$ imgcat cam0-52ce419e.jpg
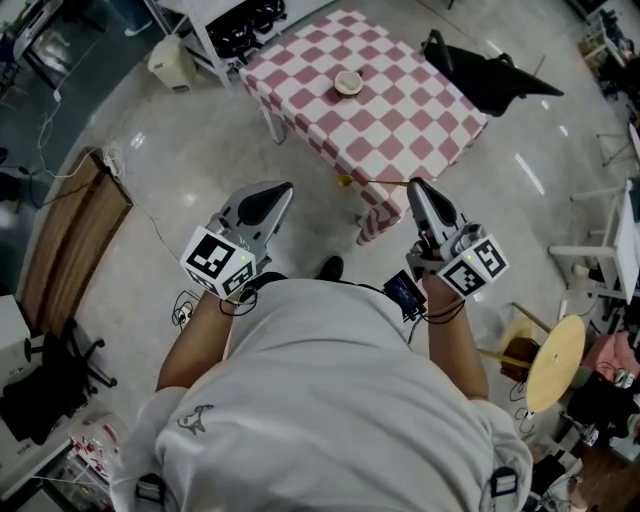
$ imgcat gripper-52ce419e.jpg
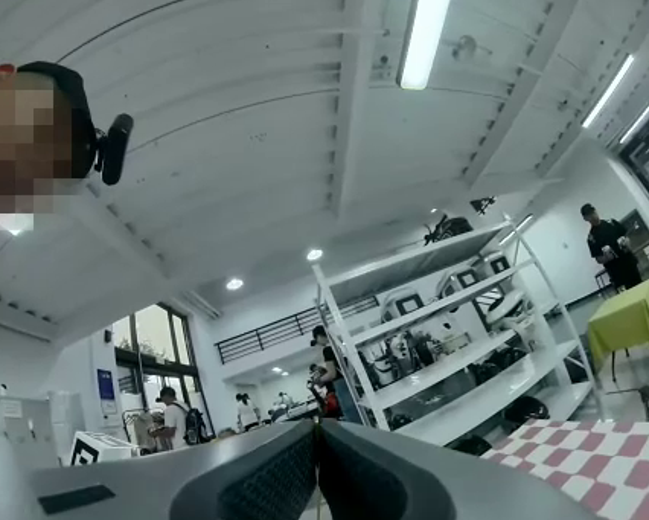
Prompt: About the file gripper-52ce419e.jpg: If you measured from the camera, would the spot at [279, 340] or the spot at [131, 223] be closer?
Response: the spot at [131, 223]

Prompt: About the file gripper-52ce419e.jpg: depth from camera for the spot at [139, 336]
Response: 3.95 m

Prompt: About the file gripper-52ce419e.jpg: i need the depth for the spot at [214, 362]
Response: 5.58 m

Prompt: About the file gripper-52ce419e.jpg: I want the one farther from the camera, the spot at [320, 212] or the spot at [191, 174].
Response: the spot at [320, 212]

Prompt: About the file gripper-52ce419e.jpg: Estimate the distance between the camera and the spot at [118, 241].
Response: 1.45 m

